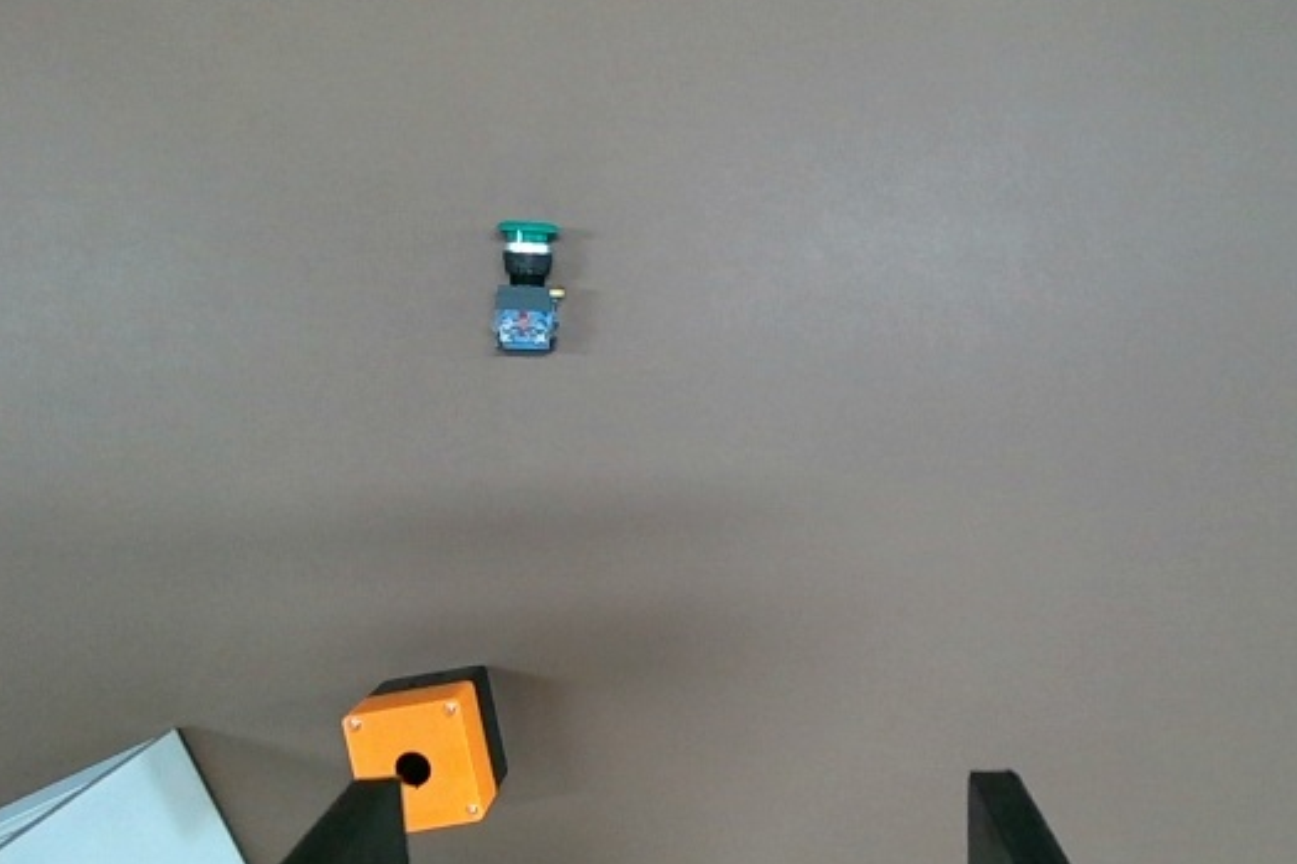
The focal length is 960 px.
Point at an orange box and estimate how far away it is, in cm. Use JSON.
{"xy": [429, 734], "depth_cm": 57.6}
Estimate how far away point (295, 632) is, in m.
0.63
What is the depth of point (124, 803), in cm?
56.5
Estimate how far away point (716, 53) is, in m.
0.59
